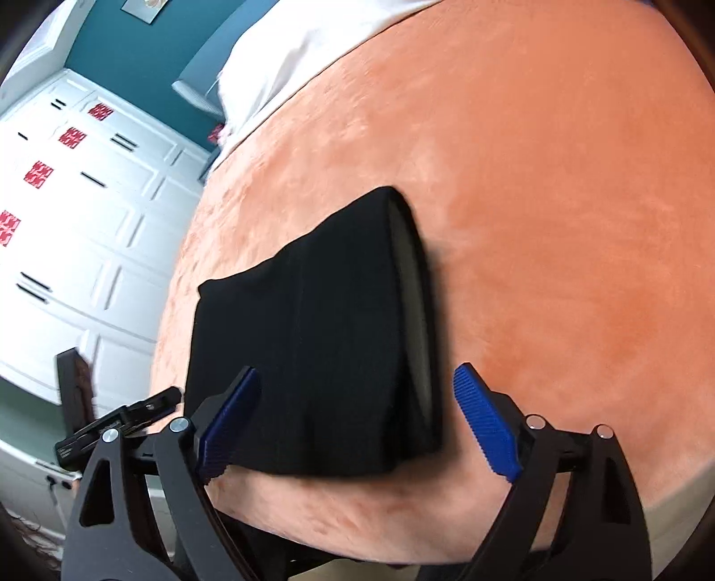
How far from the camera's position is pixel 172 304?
2.218ft

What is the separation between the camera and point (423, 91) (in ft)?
1.037

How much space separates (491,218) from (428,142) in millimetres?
136

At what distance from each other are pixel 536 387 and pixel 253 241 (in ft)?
1.458

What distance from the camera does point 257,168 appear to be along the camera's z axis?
62.8cm

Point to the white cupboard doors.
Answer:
[89,214]

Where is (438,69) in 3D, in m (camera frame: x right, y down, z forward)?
(0.130, -0.356, 0.322)

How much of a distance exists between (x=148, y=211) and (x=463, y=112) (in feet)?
6.014

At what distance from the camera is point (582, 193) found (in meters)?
0.143

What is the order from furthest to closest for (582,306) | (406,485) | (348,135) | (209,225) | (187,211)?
(187,211) → (209,225) → (348,135) → (406,485) → (582,306)

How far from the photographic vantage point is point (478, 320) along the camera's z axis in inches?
6.58

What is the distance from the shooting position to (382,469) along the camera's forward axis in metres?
0.127

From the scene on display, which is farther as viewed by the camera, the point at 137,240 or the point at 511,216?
the point at 137,240

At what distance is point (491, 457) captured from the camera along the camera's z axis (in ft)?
0.229

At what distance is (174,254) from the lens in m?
1.432

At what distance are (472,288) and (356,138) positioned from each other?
11.97 inches

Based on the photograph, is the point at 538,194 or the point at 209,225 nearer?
the point at 538,194

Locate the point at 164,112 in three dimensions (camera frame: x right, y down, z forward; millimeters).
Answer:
(-1568, -1443, 1463)
